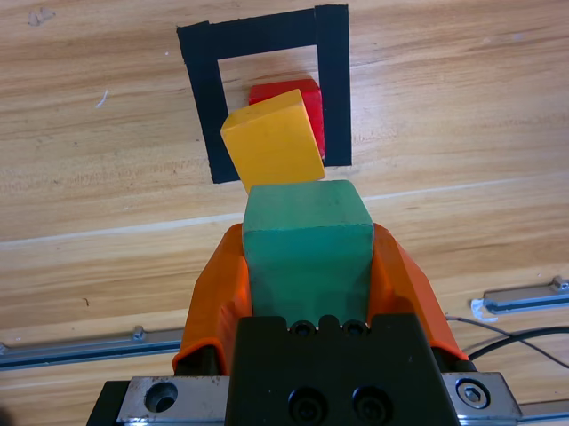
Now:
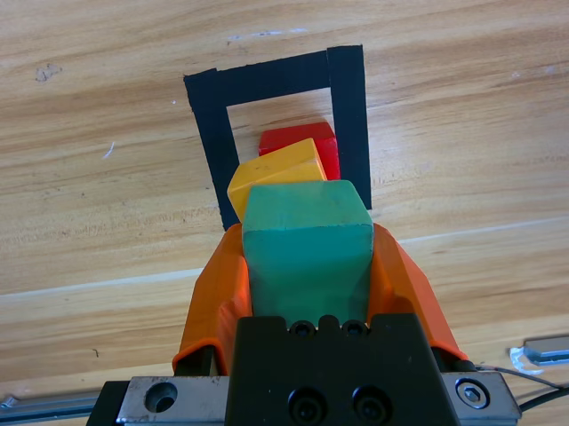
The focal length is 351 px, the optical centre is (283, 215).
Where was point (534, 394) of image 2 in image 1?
[488, 342]
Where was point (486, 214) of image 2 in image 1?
[455, 173]
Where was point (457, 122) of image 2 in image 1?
[432, 84]
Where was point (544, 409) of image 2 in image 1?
[498, 356]
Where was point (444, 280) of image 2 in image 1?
[415, 235]
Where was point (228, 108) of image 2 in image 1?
[219, 62]
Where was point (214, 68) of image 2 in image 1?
[207, 21]
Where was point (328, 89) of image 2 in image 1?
[314, 46]
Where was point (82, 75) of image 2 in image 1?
[75, 22]
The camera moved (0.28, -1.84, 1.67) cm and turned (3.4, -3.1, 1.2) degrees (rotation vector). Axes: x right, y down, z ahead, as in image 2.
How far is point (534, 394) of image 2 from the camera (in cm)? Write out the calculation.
In image 1: (488, 342)
Lens distortion: small
Corrected for the turn = (488, 342) rotated by (-3.4, 3.1, -1.2) degrees = (523, 366)
Parallax in y = 366 - 394 = -28 px
Pixels from centre = 366 - 215 = 151 px
Depth = (focal length × move down - pixels from centre × move ahead) / parallax = (351 × (-1.84) - 151 × 1.67) / (-28) = (-645.84 - 252.17) / (-28) = -898.01 / (-28) = 32.1 cm
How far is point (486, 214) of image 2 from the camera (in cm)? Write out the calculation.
In image 1: (455, 173)
Lens distortion: small
Corrected for the turn = (455, 173) rotated by (-3.4, 3.1, -1.2) degrees = (477, 189)
Parallax in y = 189 - 214 = -25 px
Pixels from centre = 189 - 215 = -26 px
Depth = (focal length × move down - pixels from centre × move ahead) / parallax = (351 × (-1.84) - (-26) × 1.67) / (-25) = (-645.84 - (-43.42)) / (-25) = -602.42 / (-25) = 24.1 cm
